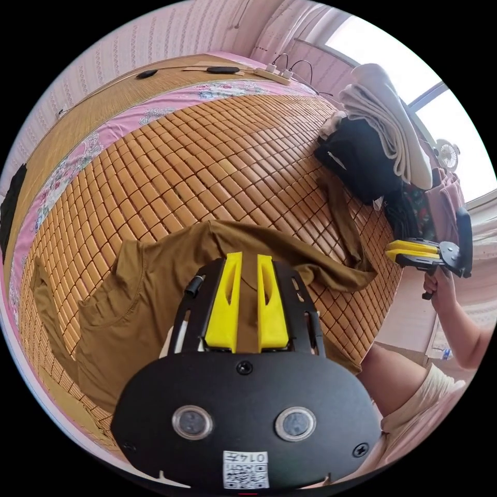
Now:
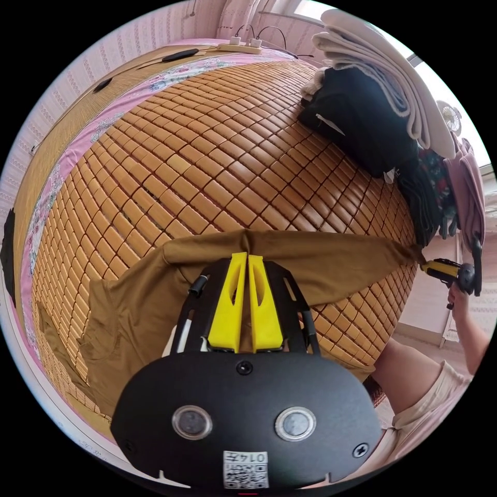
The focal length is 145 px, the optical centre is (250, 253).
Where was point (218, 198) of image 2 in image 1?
[246, 204]
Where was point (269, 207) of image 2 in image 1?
[281, 218]
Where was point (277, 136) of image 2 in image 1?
[291, 167]
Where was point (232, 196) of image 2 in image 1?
[257, 205]
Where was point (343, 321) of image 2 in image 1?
[332, 316]
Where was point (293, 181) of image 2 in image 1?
[300, 202]
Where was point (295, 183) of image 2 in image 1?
[302, 203]
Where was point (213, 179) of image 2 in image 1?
[243, 190]
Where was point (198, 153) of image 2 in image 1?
[233, 168]
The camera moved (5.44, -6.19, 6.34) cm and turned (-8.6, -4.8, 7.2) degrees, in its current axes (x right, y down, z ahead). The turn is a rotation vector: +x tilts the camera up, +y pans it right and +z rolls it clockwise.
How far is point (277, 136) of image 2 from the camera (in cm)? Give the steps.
Same point in image 1: (291, 167)
Lens distortion: too large to triangulate
Estimated depth ≈ 26.0 cm
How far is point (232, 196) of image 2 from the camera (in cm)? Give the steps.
Same point in image 1: (257, 205)
Lens distortion: small
With the camera's turn undone = (257, 205) rotated by (8.6, 4.8, -7.2) degrees = (262, 178)
Parallax in x = 262 - 232 = 30 px
Pixels from centre = 262 - 250 = 12 px
Depth = (focal length · move right - pixels from centre · move ahead) / parallax = (145 · 5.44 - 12 · 6.34) / 30 = (788.8 - 76.08) / 30 = 712.72 / 30 = 23.8 cm
